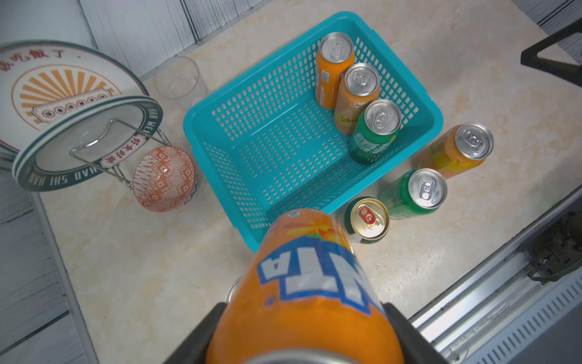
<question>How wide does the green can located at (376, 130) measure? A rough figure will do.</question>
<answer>6 cm.</answer>
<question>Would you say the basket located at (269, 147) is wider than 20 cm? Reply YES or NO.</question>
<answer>YES.</answer>
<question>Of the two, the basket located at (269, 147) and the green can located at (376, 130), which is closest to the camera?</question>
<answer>The green can.</answer>
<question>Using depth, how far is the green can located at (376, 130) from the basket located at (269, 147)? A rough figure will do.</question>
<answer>21 cm.</answer>
